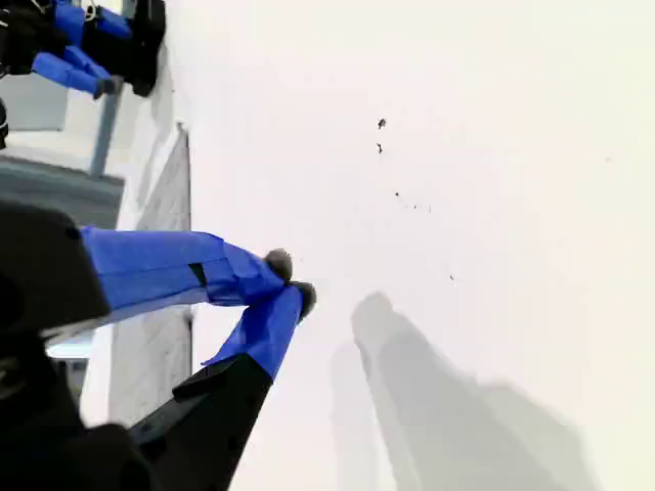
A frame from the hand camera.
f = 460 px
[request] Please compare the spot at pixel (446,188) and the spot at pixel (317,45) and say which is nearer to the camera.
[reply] the spot at pixel (446,188)
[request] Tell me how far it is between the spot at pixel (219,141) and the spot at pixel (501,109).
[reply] around 8.9 inches
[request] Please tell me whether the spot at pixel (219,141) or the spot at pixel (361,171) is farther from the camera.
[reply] the spot at pixel (219,141)
